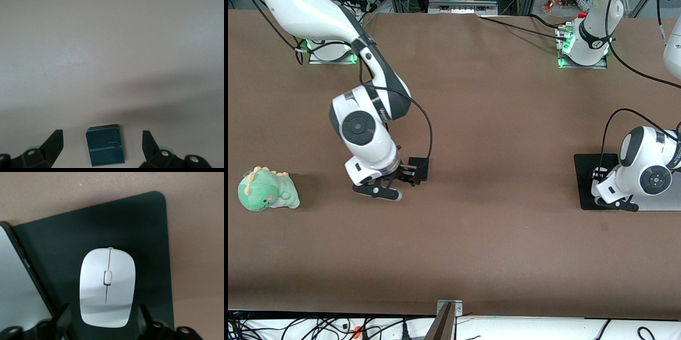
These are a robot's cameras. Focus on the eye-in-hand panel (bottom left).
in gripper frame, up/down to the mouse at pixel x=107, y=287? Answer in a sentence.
For the arm to point straight at the mouse at pixel x=107, y=287, its up/down shift in the gripper's own frame is 2.9 centimeters up.
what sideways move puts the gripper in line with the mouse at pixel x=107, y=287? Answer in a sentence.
The lateral offset of the mouse at pixel x=107, y=287 from the gripper fingertips is 0.3 centimeters right.
